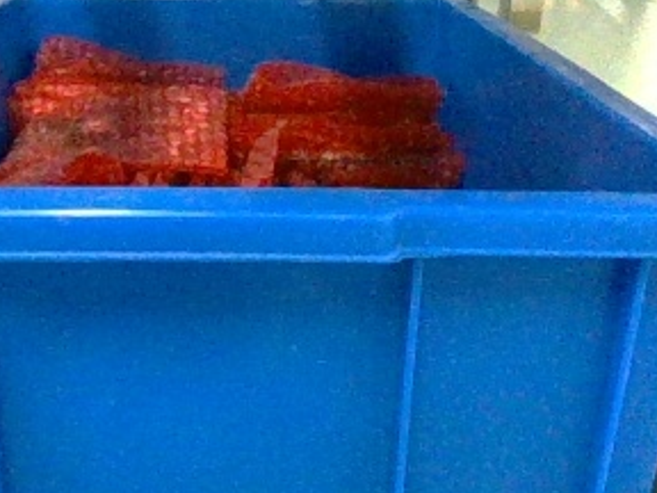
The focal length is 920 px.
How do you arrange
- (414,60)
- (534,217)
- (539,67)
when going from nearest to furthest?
(534,217)
(539,67)
(414,60)

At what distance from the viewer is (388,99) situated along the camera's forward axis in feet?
2.035

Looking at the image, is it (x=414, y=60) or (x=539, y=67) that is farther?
(x=414, y=60)

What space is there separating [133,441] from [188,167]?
0.271 meters

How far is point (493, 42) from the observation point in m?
0.540

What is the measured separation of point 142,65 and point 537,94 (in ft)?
1.016

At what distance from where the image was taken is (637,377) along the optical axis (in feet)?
0.956

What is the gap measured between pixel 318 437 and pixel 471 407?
4.9cm

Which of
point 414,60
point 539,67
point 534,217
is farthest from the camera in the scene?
point 414,60

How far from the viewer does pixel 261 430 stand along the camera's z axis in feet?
0.946

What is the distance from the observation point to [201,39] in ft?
2.267

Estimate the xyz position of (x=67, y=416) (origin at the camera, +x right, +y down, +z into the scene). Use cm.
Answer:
(-8.2, 5.4, 28.1)

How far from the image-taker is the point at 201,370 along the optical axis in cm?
27.7

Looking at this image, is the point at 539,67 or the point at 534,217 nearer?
the point at 534,217

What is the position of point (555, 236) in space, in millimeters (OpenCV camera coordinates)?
(63, -3, 261)

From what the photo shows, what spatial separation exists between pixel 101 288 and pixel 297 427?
7.7cm

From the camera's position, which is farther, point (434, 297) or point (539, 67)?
point (539, 67)

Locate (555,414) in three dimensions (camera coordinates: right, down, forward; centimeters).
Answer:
(7.1, 5.3, 29.5)

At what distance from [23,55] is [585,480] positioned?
20.28 inches

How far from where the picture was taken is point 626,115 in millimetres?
357

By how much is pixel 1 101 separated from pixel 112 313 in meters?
0.386

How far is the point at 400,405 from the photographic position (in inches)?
11.22

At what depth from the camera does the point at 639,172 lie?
13.16 inches
